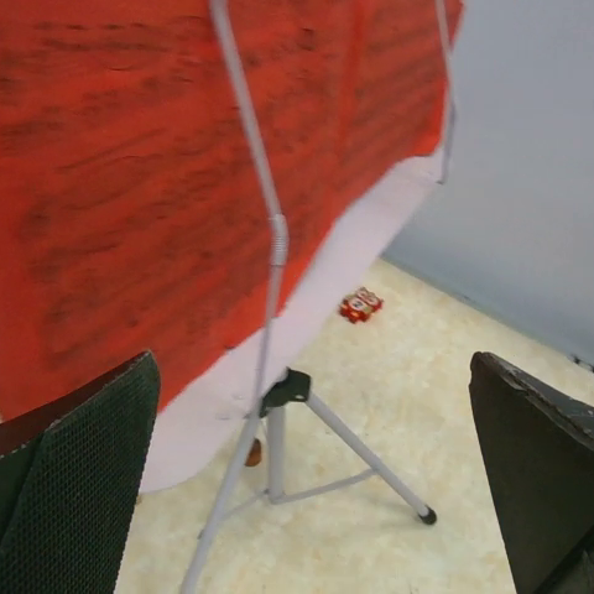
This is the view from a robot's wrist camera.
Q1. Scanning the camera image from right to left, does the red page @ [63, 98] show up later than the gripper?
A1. Yes.

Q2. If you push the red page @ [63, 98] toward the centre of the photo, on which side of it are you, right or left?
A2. Left.

